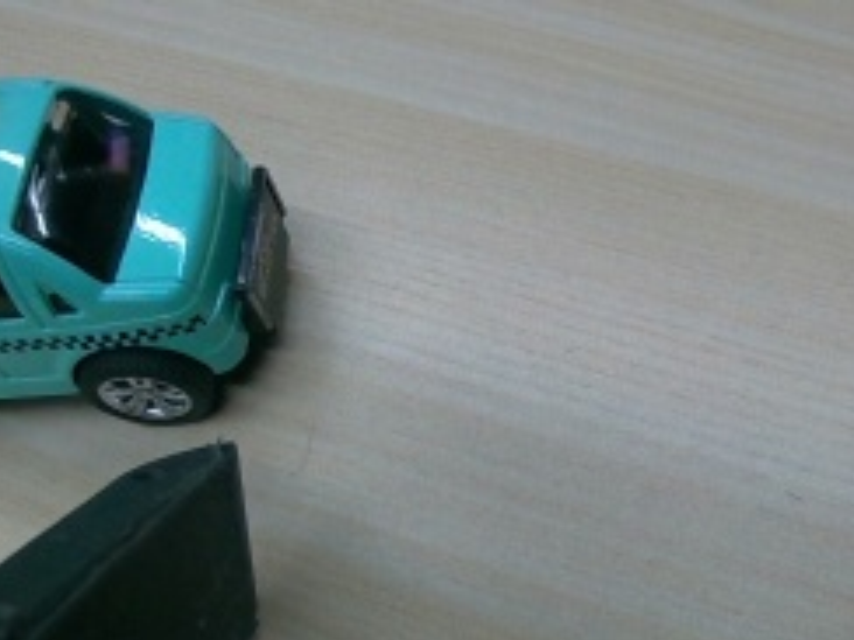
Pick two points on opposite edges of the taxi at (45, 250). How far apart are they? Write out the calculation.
True size ≈ 4.0 cm
Endpoints: (45, 78), (45, 396)
Size in pixels = 396 - 78 = 318 px
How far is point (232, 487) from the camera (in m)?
0.076
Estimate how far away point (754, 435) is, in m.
0.108
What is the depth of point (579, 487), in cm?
10.4
